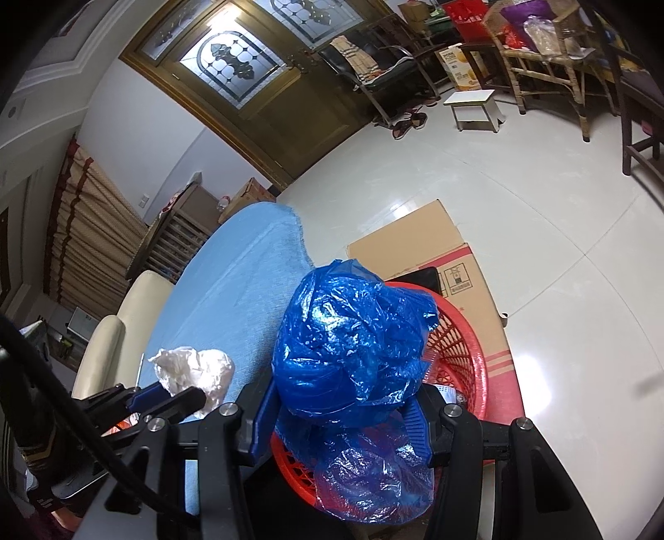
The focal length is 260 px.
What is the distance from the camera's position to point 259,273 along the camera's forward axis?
36.8 cm

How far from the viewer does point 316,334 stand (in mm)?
94

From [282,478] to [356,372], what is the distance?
11.11 inches

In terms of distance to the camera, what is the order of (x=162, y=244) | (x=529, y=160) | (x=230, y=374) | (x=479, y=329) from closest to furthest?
(x=230, y=374)
(x=479, y=329)
(x=529, y=160)
(x=162, y=244)

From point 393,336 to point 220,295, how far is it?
0.43 m

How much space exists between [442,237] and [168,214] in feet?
7.36

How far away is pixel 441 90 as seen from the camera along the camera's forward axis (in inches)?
64.88

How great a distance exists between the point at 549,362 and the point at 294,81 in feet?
9.07

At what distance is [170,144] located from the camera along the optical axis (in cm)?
190.7

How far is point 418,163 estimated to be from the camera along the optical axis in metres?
1.32

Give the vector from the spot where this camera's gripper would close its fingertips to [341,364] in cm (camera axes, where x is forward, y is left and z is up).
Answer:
(-4.1, -0.1, 1.1)

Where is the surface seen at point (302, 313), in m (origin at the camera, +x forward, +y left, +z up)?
(0.100, 0.013, -0.008)

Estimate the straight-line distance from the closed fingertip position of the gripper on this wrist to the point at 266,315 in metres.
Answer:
0.20

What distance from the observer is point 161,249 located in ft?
6.64

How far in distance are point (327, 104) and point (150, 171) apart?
202.9cm

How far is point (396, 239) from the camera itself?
0.48m

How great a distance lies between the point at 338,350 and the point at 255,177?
2.78 meters

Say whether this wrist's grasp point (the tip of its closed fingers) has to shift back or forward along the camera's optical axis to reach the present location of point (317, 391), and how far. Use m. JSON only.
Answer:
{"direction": "back", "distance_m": 0.041}

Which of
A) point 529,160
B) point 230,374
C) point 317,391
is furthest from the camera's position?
point 529,160

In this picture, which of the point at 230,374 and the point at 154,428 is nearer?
the point at 154,428

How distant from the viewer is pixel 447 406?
0.08 meters

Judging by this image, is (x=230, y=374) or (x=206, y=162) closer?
(x=230, y=374)

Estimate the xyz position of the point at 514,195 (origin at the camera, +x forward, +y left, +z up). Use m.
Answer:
(0.807, -0.735, 0.398)

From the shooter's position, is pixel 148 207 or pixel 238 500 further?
pixel 148 207

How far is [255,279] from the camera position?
368 millimetres

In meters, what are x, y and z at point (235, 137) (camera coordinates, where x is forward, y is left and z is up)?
(2.076, 1.006, 1.551)

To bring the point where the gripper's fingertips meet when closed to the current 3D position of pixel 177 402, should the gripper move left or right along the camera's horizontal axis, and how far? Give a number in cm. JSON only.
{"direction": "left", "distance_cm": 11.0}
